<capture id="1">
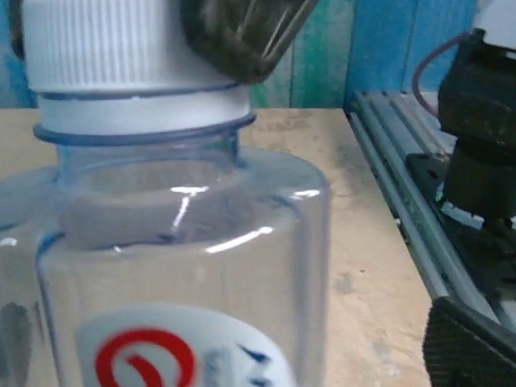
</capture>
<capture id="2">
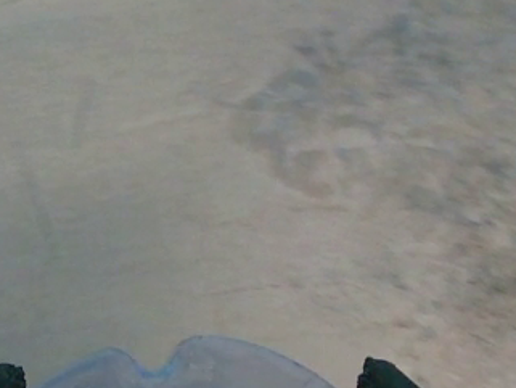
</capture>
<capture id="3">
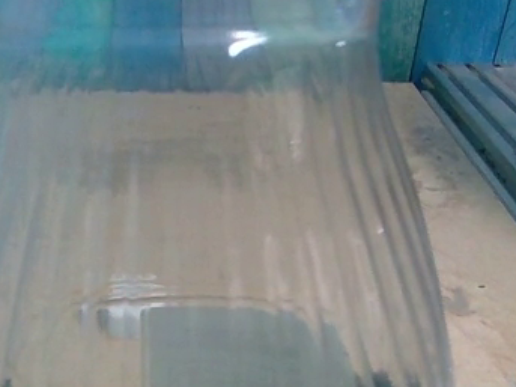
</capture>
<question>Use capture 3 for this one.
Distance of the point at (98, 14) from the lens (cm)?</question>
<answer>28.5</answer>
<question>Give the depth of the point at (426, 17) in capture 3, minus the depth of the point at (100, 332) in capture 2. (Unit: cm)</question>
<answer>38.9</answer>
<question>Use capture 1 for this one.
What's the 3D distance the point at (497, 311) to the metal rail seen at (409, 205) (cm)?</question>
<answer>13.2</answer>
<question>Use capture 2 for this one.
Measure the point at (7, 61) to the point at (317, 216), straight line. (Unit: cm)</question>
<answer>17.3</answer>
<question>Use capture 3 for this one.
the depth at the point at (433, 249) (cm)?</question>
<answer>34.1</answer>
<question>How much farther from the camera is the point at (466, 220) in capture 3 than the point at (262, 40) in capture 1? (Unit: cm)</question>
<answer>31.6</answer>
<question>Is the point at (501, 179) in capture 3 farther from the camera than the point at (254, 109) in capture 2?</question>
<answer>Yes.</answer>
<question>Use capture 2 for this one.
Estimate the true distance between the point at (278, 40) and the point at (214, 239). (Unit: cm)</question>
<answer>12.0</answer>
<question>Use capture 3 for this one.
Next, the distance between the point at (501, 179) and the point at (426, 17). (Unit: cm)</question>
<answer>24.8</answer>
